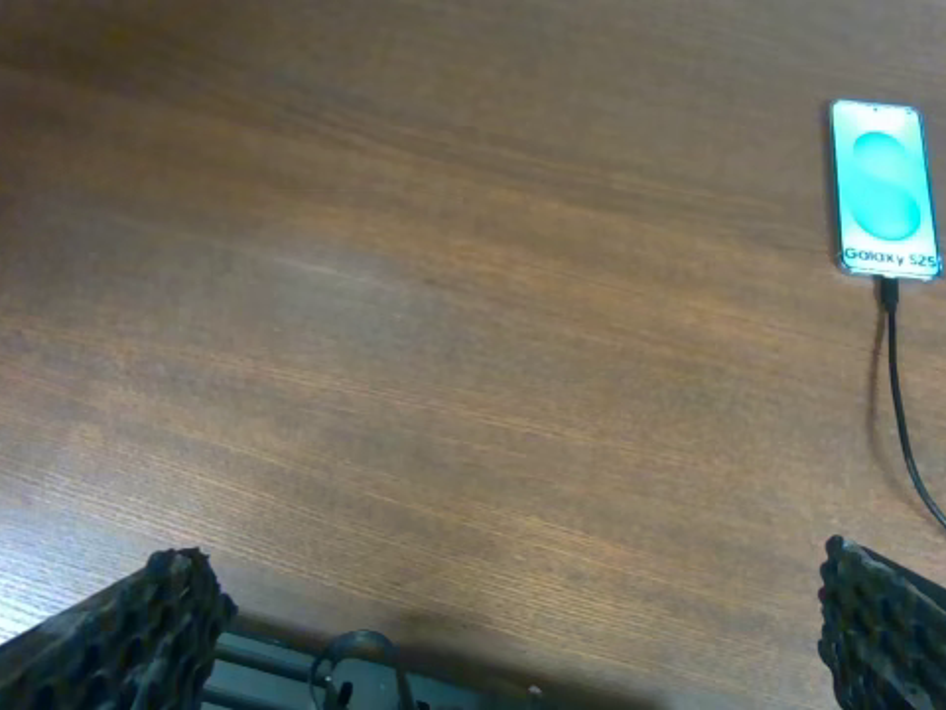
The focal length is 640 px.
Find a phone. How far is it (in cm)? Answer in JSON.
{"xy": [887, 233], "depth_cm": 45.3}
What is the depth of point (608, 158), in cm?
47.1
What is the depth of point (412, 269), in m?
0.43
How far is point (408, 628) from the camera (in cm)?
36.0
